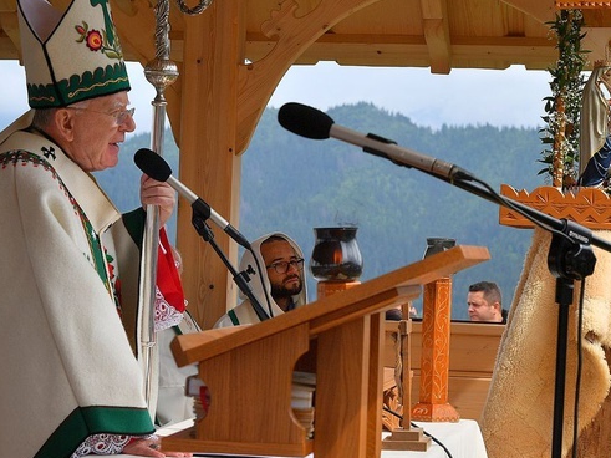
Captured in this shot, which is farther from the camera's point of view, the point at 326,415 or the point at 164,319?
the point at 164,319

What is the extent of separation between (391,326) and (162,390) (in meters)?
1.27

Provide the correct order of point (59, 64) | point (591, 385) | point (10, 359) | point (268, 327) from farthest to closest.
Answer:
point (591, 385)
point (59, 64)
point (10, 359)
point (268, 327)

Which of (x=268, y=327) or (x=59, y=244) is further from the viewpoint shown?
(x=59, y=244)

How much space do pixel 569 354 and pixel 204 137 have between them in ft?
7.87

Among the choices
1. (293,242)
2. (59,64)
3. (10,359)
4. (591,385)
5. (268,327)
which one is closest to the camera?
(268,327)

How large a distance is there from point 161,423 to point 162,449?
3.30 meters

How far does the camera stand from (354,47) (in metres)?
8.44

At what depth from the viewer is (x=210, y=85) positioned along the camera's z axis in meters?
6.23

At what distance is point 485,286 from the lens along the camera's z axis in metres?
8.07

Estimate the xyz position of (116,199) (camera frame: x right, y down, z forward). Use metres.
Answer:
(-2.00, -0.31, 13.44)

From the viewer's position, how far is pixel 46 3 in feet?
12.0

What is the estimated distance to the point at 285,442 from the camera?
2.08 m

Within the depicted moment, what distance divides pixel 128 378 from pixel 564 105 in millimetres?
2646

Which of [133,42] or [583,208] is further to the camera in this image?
[133,42]

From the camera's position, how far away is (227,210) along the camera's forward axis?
241 inches

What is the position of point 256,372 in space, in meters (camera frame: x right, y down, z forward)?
(-0.08, 0.23, 2.09)

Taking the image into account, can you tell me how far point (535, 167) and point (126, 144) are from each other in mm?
5867

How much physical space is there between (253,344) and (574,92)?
3147 mm

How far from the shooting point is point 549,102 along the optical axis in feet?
16.2

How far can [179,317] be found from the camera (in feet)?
12.2

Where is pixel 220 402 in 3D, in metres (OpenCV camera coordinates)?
(-0.14, 0.29, 2.11)

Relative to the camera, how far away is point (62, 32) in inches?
135
